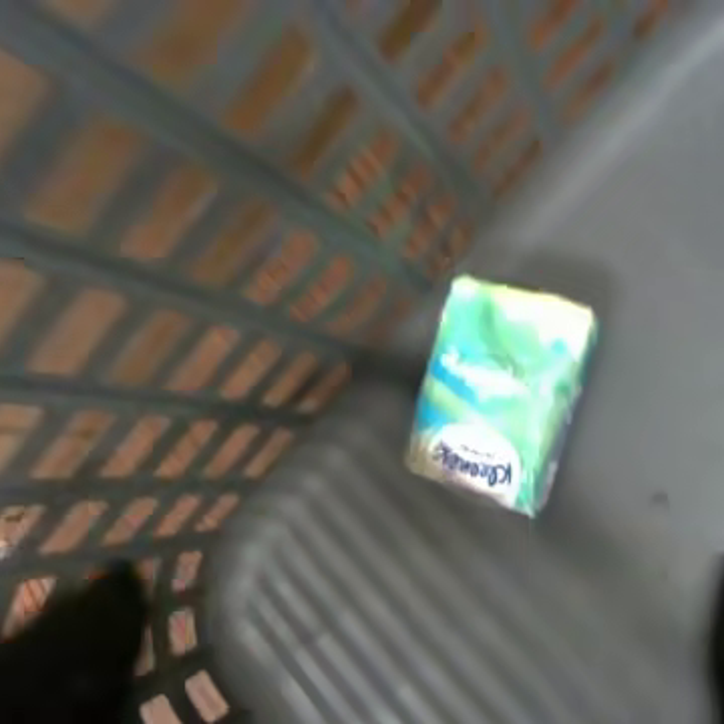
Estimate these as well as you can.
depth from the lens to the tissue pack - 22.9 centimetres
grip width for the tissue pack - 5.3 centimetres
